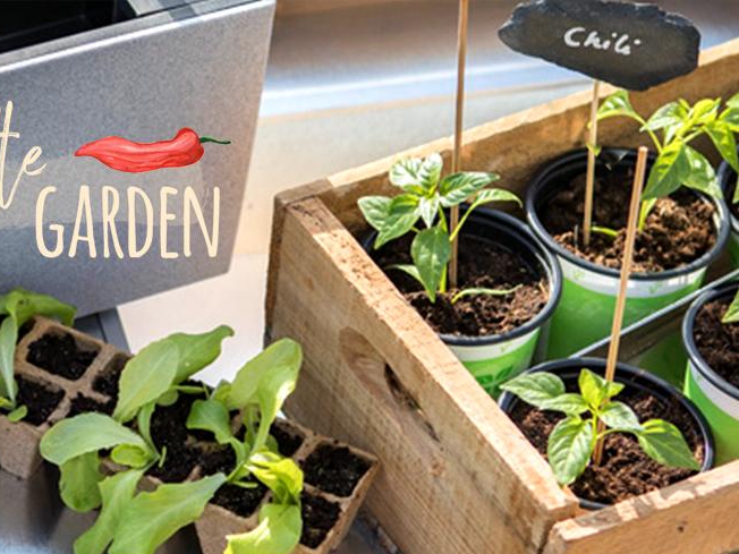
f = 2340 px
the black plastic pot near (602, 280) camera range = 51.4 in
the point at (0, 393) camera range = 51.0 in
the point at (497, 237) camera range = 53.0 in
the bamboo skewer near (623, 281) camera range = 47.0 in
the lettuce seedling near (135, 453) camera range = 49.4 in
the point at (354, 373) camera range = 50.6 in
